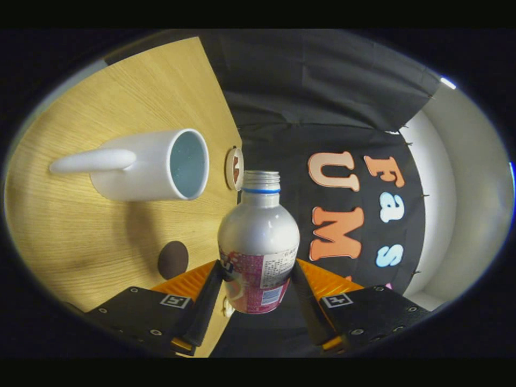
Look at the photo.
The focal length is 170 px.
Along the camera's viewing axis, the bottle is 10.5 cm out.
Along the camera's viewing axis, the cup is 8.6 cm out.
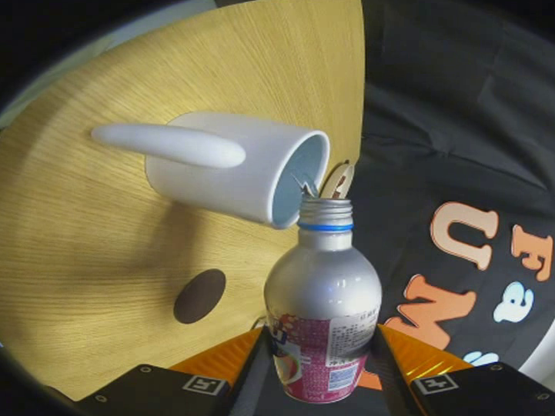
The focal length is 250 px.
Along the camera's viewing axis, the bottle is 10.5 cm out.
